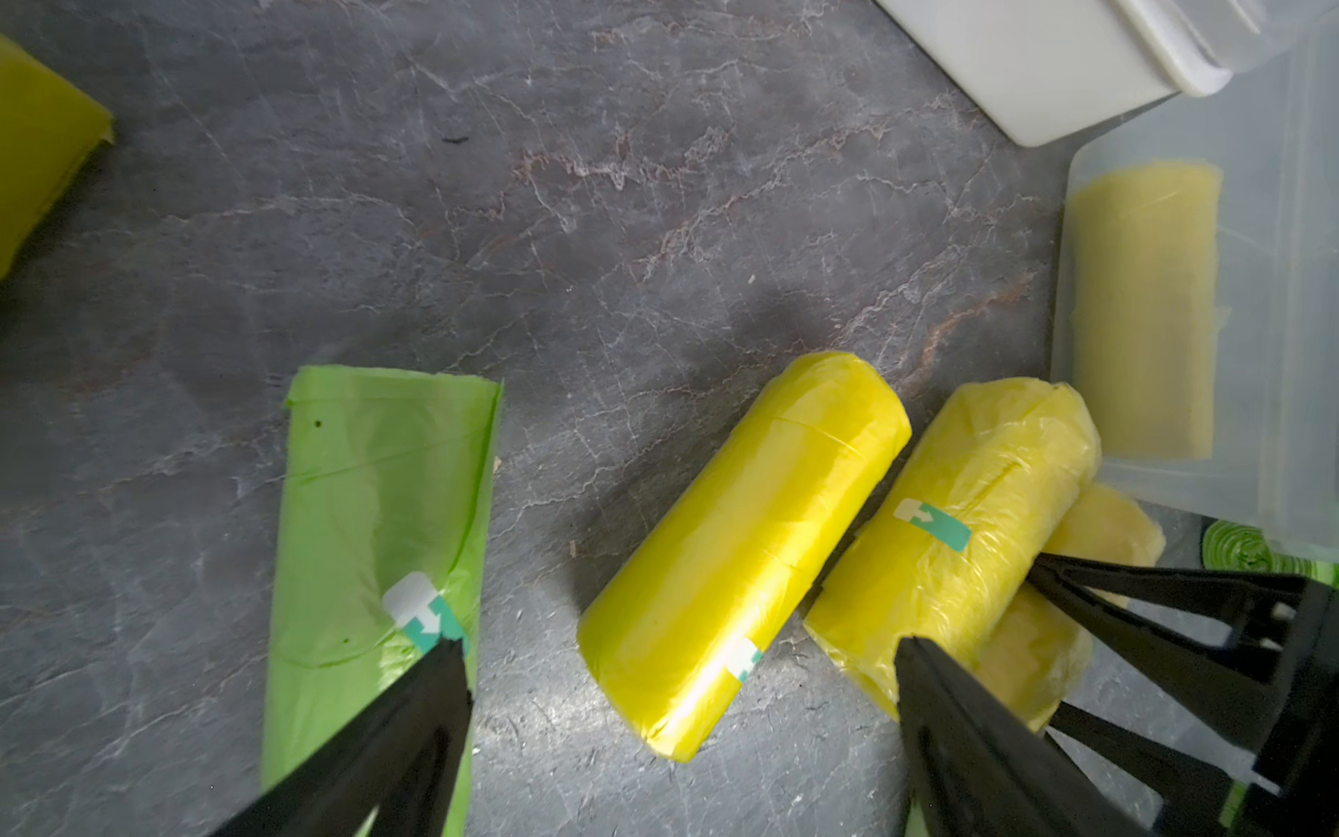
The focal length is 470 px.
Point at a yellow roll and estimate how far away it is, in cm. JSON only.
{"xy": [676, 632], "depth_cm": 13.8}
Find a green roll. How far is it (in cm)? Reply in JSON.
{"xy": [388, 486], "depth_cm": 11.1}
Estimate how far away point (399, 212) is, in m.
0.150
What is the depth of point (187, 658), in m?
0.135
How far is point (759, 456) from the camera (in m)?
0.156
